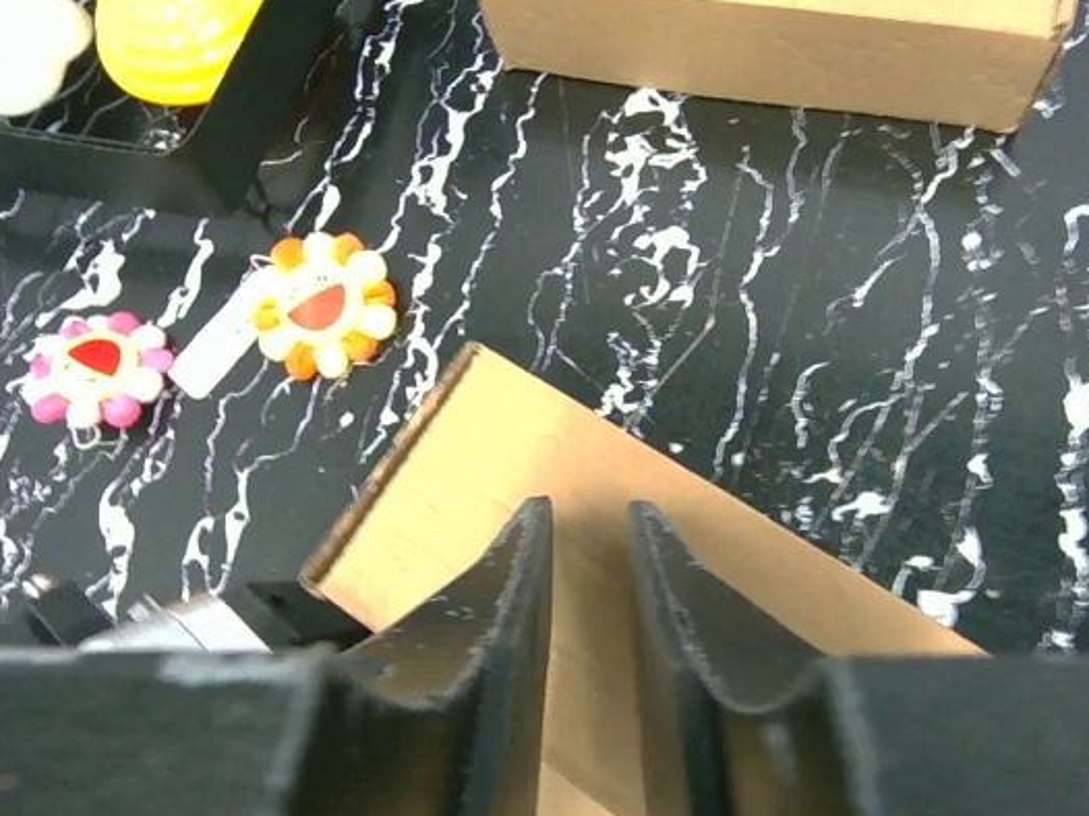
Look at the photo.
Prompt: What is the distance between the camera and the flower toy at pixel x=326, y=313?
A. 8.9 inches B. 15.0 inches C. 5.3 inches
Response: B.

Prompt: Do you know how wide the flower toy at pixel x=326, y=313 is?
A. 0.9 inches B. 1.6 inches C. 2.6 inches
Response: C.

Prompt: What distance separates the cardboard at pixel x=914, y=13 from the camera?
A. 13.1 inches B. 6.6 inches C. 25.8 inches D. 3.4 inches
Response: A.

